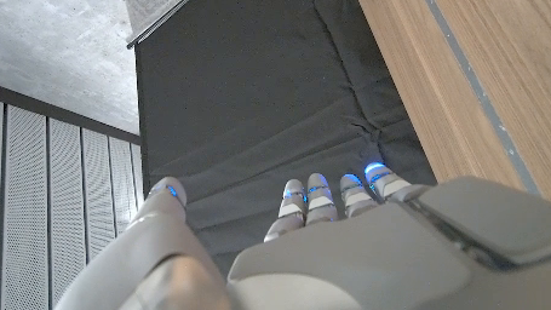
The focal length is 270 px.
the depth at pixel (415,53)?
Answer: ~0.429 m.
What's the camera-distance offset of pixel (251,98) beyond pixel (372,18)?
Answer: ~0.254 m.
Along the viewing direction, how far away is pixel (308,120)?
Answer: ~0.748 m.
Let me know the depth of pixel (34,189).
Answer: ~1.192 m.
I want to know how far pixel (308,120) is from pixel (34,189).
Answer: ~1.362 m.
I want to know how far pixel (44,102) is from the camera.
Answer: ~1.359 m.
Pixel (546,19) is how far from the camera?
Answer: ~0.198 m.
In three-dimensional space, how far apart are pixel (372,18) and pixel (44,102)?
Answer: ~1.674 m.
